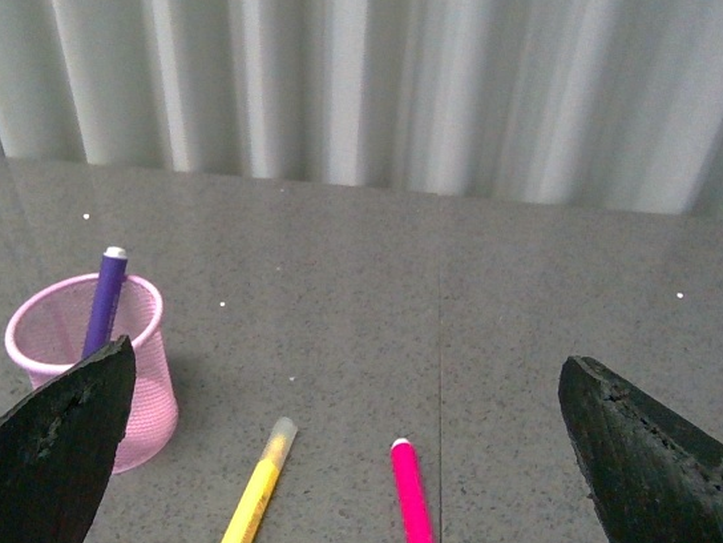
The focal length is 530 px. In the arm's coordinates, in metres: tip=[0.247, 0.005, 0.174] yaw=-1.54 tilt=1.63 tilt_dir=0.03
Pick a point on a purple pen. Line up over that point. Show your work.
Purple pen: at (112, 270)
Spot straight below the gripper: below the image
Gap right in the image ≈ -0.128 m
Gap up in the image ≈ 0.196 m
Image right, in the arm's axes = (cos(yaw), sin(yaw)) = (cos(-1.54), sin(-1.54)) = (0.031, -1.000)
Image up, in the arm's axes = (-sin(yaw), cos(yaw)) = (1.000, 0.031)
Move = gap right × image right + gap up × image up = -0.128 × (0.031, -1.000) + 0.196 × (1.000, 0.031) = (0.192, 0.134) m
Target = tip + move = (0.247, 0.005) + (0.192, 0.134) = (0.439, 0.139) m
Length of the move = √(0.192² + 0.134²) = 0.234 m
Lined up before moving (within 0.02 m)? 0.234 ≥ 0.02, so no
